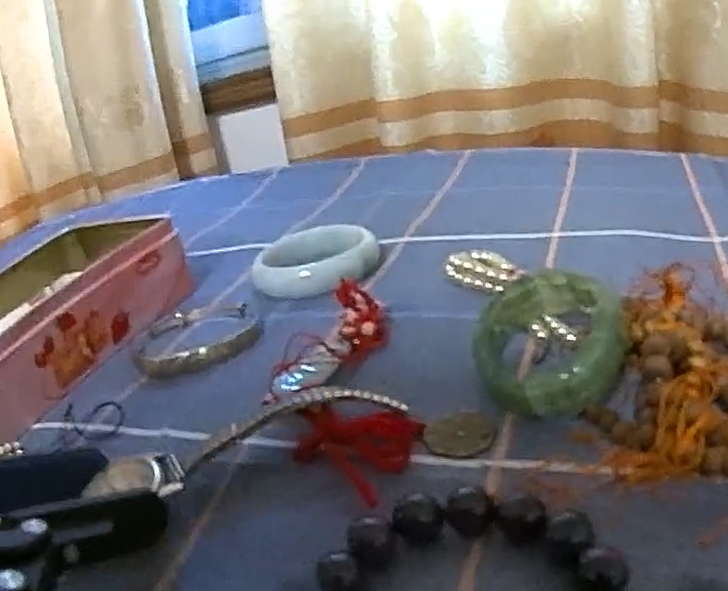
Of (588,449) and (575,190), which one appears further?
(575,190)

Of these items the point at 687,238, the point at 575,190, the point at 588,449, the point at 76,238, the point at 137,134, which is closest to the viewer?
the point at 588,449

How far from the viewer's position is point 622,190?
0.375m

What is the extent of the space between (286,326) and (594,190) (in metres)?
0.231

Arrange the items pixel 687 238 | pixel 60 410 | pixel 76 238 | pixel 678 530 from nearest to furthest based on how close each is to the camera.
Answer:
pixel 678 530, pixel 60 410, pixel 687 238, pixel 76 238

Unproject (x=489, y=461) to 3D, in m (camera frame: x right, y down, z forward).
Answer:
(0.038, 0.051, 0.175)

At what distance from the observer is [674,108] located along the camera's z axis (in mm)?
726

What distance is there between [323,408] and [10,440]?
0.176 m

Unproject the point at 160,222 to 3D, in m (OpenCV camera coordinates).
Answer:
(-0.120, -0.047, 0.338)

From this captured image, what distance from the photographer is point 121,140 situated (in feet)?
3.084

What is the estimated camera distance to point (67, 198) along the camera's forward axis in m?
1.127

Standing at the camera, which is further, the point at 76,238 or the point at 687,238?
the point at 76,238

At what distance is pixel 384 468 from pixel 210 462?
66 millimetres

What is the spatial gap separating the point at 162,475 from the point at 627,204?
30.9cm

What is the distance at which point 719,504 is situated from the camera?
13.6cm

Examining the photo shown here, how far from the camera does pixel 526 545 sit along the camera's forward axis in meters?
0.141

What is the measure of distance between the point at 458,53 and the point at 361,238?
0.543 meters

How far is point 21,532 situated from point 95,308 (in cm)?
19.3

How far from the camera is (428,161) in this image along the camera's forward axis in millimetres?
500

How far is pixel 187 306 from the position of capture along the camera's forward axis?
1.126 feet

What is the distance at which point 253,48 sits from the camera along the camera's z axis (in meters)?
1.049

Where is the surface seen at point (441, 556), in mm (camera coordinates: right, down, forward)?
(19, 68, 146)

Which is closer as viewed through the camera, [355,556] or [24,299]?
[355,556]
